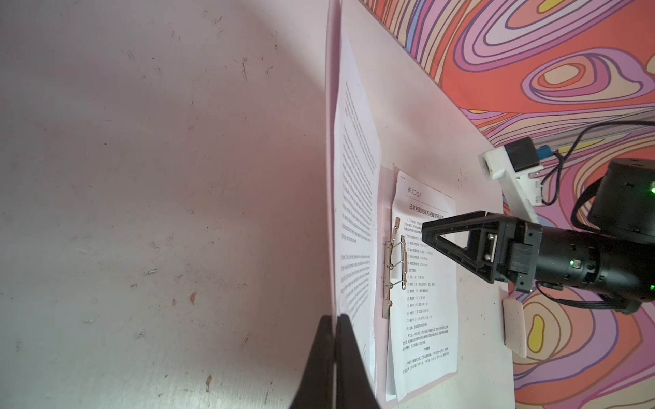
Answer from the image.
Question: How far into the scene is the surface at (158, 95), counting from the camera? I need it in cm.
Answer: 18.0

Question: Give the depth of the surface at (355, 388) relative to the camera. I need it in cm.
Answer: 6.0

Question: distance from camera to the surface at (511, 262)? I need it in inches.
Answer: 9.5

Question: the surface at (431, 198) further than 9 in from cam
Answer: yes

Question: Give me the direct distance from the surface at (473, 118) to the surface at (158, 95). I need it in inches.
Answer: 29.1

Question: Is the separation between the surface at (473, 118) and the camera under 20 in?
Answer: no

